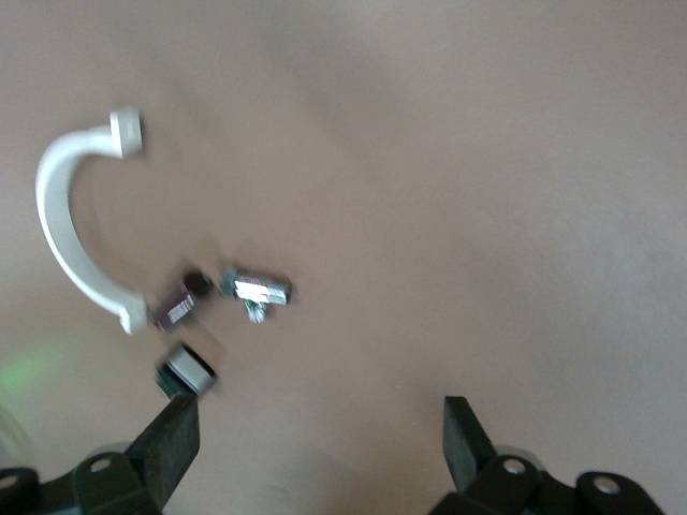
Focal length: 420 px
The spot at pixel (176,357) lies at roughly 15.7 inches from the camera.
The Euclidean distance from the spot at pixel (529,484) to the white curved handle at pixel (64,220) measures 16.8 inches.
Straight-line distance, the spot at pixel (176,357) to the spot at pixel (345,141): 10.4 inches.
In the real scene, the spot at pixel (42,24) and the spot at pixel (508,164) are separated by 14.2 inches, point to point.
